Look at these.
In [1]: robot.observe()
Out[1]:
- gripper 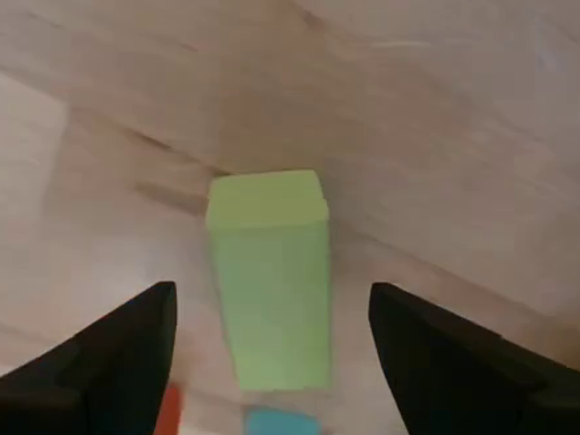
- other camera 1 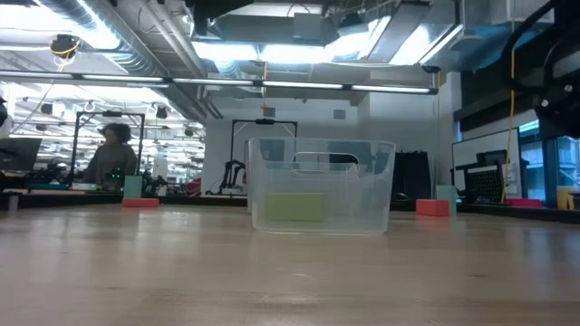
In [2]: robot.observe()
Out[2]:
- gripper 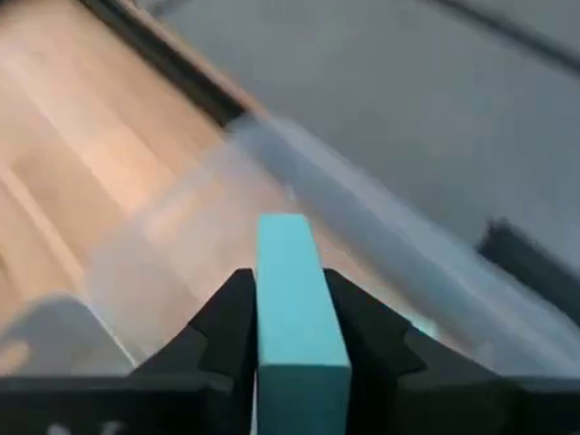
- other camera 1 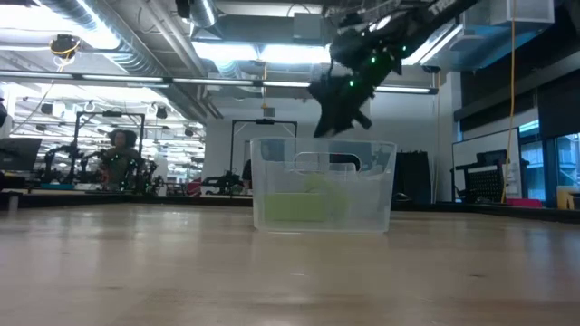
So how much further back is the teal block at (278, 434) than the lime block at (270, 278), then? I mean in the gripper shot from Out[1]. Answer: 6.0 cm.
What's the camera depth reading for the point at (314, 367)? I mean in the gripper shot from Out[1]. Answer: About 12.5 cm.
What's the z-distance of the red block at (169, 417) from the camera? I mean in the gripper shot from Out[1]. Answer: The red block at (169, 417) sits about 15.8 cm away.
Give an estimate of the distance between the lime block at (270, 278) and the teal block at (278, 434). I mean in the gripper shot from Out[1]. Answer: About 9.2 cm.
